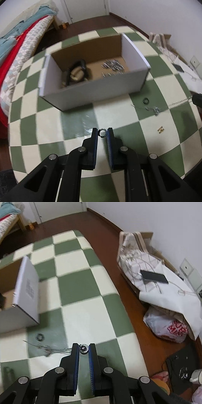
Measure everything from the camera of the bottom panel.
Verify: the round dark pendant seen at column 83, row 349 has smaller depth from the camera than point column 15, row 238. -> yep
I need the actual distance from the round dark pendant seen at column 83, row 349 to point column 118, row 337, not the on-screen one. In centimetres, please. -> 7.2 cm
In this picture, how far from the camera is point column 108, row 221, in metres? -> 1.270 m
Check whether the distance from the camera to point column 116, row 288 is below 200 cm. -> yep
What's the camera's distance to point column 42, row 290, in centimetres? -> 22.5 cm
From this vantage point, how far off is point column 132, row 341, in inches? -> 6.9 in
